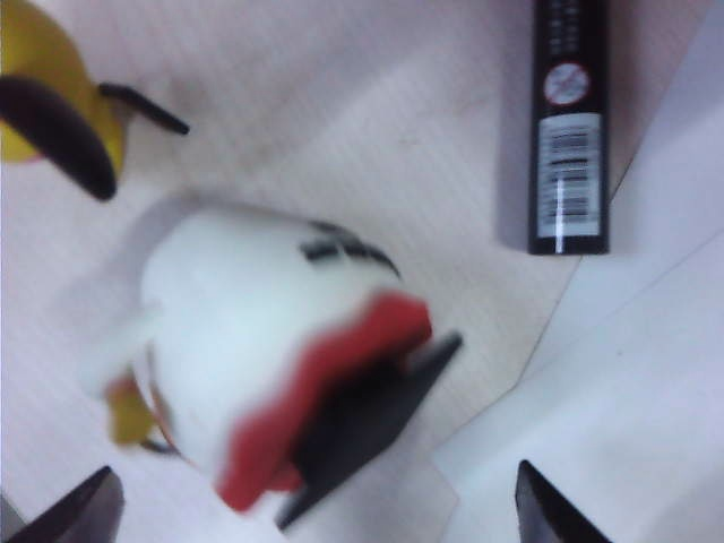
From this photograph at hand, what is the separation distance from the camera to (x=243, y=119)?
0.132 m

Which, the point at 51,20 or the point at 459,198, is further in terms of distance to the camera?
the point at 459,198

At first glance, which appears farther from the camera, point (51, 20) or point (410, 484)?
point (410, 484)

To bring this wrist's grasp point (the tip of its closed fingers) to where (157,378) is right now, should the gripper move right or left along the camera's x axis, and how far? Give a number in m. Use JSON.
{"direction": "left", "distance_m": 0.028}

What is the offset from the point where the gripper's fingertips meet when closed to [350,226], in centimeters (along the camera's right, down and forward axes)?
(0.4, -4.8, 3.7)

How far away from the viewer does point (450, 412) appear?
13.3 cm

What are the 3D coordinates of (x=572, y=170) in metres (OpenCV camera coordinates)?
(0.046, -0.022, 0.116)

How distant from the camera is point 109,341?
13.2cm

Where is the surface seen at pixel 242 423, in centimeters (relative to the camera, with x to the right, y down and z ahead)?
(-2.1, 2.5, 8.5)

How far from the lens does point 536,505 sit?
0.085m

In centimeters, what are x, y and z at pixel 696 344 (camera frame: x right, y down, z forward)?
(8.4, 1.9, 13.3)

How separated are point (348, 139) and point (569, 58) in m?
0.055

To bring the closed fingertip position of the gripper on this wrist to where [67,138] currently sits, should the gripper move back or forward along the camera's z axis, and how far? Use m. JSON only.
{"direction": "back", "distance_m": 0.020}

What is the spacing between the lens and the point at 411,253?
0.133 meters

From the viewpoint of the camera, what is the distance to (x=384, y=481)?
133 mm

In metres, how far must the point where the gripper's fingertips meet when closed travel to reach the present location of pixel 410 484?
0.046

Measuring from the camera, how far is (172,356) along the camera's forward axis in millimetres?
90

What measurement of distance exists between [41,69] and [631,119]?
0.432 ft

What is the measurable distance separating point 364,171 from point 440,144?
21mm

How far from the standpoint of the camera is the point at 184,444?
0.090m

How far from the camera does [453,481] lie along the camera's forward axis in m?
0.134

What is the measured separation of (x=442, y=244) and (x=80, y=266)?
0.093m

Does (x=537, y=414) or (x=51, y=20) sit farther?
(x=537, y=414)

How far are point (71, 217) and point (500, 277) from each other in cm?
11.1
